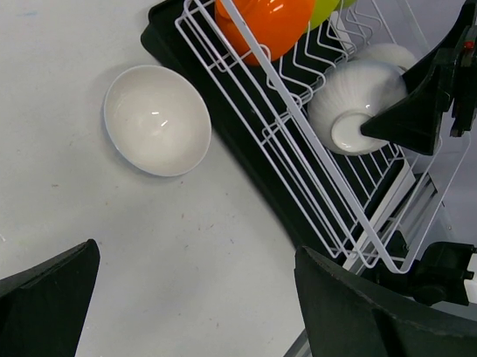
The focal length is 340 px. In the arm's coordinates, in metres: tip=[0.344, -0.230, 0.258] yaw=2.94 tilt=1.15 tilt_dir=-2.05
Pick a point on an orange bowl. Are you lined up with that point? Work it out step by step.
Orange bowl: at (277, 22)
Spot straight below the gripper: (83, 265)
Gap right in the picture ≈ 0.137 m
Gap up in the picture ≈ 0.239 m
Picture right, in the arm's axes = (cos(yaw), sin(yaw)) = (cos(2.94), sin(2.94)) = (-0.980, 0.200)
Picture up, in the arm's axes = (-sin(yaw), cos(yaw)) = (-0.200, -0.980)
Move = gap right * picture right + gap up * picture up = 0.137 * (-0.980, 0.200) + 0.239 * (-0.200, -0.980) = (-0.182, -0.207) m
Target = tip + move = (0.344, -0.230) + (-0.182, -0.207) = (0.162, -0.437) m
Distance to move = sqrt((-0.182)^2 + (-0.207)^2) = 0.276 m
Lined up (within 0.02 m)? 0.276 >= 0.02, so no
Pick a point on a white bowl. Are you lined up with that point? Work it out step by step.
White bowl: at (156, 118)
Spot straight below the gripper: (83, 265)
Gap right in the picture ≈ 0.064 m
Gap up in the picture ≈ 0.170 m
Picture right, in the arm's axes = (cos(yaw), sin(yaw)) = (cos(2.94), sin(2.94)) = (-0.980, 0.200)
Picture up, in the arm's axes = (-sin(yaw), cos(yaw)) = (-0.200, -0.980)
Move = gap right * picture right + gap up * picture up = 0.064 * (-0.980, 0.200) + 0.170 * (-0.200, -0.980) = (-0.097, -0.154) m
Target = tip + move = (0.344, -0.230) + (-0.097, -0.154) = (0.247, -0.384) m
Distance to move = sqrt((-0.097)^2 + (-0.154)^2) = 0.182 m
Lined up (within 0.02 m)? 0.182 >= 0.02, so no
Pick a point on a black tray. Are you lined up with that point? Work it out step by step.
Black tray: at (162, 39)
Spot straight below the gripper: (83, 265)
Gap right in the picture ≈ 0.055 m
Gap up in the picture ≈ 0.250 m
Picture right, in the arm's axes = (cos(yaw), sin(yaw)) = (cos(2.94), sin(2.94)) = (-0.980, 0.200)
Picture up, in the arm's axes = (-sin(yaw), cos(yaw)) = (-0.200, -0.980)
Move = gap right * picture right + gap up * picture up = 0.055 * (-0.980, 0.200) + 0.250 * (-0.200, -0.980) = (-0.104, -0.234) m
Target = tip + move = (0.344, -0.230) + (-0.104, -0.234) = (0.240, -0.464) m
Distance to move = sqrt((-0.104)^2 + (-0.234)^2) = 0.256 m
Lined up (within 0.02 m)? 0.256 >= 0.02, so no
